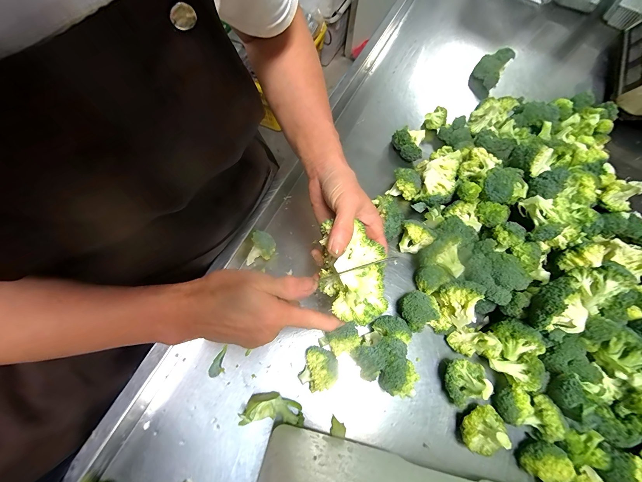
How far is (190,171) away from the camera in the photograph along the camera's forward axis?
0.22 metres

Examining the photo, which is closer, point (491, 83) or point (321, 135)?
point (321, 135)

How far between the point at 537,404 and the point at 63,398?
565 mm

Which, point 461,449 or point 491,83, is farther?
point 491,83

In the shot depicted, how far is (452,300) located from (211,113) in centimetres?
35.5

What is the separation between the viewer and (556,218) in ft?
1.22

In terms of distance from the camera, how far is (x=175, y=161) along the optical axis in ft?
0.68

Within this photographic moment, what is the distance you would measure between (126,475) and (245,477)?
14.3 cm

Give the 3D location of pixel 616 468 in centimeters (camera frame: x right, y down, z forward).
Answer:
(35.6, 27.5, 33.7)

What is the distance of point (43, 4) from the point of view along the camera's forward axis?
12.2 cm

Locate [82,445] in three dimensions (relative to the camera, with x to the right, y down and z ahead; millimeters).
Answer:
(-264, 227, 311)

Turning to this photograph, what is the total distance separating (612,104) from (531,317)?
0.55 meters

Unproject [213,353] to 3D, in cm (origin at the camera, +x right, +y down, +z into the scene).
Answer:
(-15.2, 15.9, 39.4)

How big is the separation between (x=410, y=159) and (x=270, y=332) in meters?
0.41

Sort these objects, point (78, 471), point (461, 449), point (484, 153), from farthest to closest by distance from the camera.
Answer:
1. point (484, 153)
2. point (461, 449)
3. point (78, 471)

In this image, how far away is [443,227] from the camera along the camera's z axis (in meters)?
0.45

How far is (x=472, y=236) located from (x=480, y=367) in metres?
0.19

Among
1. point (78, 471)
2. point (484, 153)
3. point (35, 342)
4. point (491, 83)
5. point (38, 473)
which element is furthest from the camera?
point (491, 83)

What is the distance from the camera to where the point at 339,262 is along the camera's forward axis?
0.862 feet

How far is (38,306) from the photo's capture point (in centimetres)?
22.1

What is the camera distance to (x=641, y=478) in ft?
1.10

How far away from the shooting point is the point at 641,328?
0.39 metres
